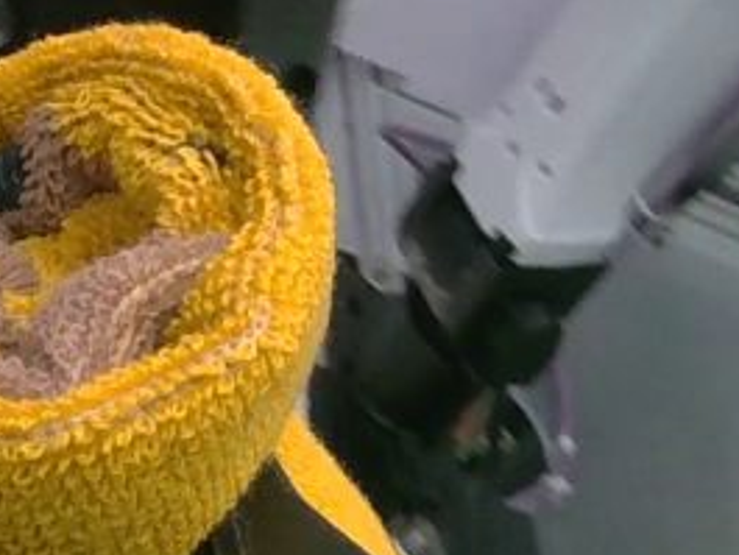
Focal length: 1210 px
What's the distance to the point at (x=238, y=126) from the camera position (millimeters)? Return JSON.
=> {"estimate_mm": 110}
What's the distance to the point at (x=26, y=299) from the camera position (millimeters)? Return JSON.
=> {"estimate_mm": 107}
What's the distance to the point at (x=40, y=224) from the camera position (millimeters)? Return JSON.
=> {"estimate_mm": 115}
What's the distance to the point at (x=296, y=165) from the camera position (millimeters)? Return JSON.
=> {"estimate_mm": 109}
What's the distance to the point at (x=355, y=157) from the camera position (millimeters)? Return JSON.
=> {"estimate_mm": 788}
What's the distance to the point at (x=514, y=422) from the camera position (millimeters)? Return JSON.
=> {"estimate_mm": 686}
